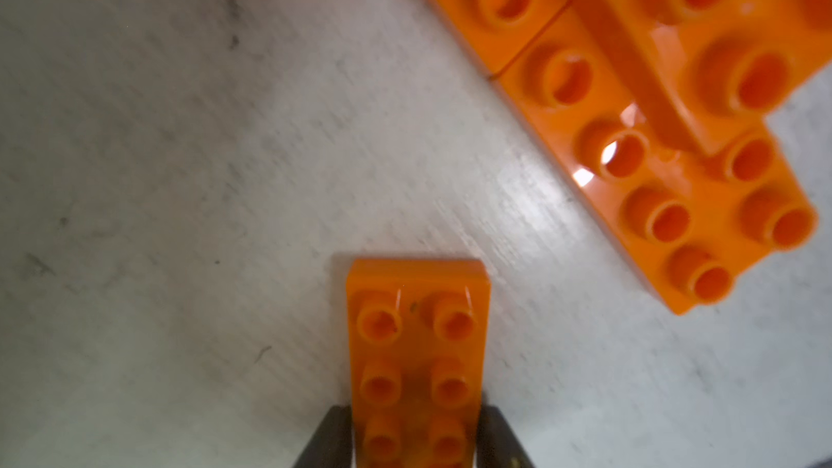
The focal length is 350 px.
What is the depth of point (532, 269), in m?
0.082
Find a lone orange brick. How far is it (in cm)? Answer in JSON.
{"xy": [417, 338], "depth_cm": 7.8}
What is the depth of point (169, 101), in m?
0.070
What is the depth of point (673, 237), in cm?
6.6
